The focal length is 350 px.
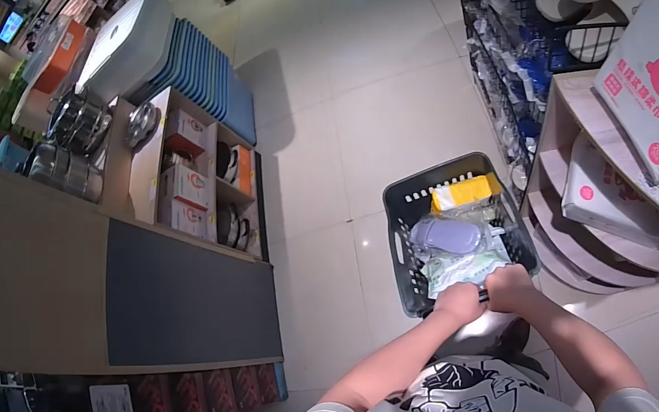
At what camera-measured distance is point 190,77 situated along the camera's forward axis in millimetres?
1611

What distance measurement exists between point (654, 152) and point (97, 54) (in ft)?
7.216

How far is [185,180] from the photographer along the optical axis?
4.820 feet

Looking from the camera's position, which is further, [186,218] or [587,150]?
[186,218]

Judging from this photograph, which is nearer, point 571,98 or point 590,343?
point 590,343

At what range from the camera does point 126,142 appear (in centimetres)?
139.1

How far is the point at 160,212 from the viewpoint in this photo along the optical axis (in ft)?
4.397

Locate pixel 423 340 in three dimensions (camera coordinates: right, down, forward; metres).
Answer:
(0.149, 0.216, 0.512)

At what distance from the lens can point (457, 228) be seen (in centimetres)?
104.4

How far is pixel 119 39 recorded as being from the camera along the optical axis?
1290 millimetres

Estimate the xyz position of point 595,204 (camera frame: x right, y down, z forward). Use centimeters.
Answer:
(54.5, -1.9, 56.0)

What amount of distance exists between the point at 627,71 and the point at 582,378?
459 millimetres

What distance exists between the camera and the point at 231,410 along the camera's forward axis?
1216 millimetres

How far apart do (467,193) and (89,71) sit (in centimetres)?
188.8

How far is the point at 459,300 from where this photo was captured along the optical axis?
56.4 cm

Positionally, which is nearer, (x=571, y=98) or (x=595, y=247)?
(x=571, y=98)

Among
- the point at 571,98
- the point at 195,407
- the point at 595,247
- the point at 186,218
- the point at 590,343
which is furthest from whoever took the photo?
the point at 186,218

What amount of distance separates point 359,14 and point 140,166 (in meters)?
1.774

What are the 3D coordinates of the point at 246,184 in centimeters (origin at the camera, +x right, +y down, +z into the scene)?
(-45.6, -12.1, 187.5)

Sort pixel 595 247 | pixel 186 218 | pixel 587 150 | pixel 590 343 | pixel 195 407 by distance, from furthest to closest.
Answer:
pixel 186 218, pixel 195 407, pixel 595 247, pixel 587 150, pixel 590 343

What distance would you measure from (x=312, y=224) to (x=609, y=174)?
4.701 feet

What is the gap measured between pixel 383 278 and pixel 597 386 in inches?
50.32

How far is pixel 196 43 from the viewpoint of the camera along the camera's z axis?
5.753 ft
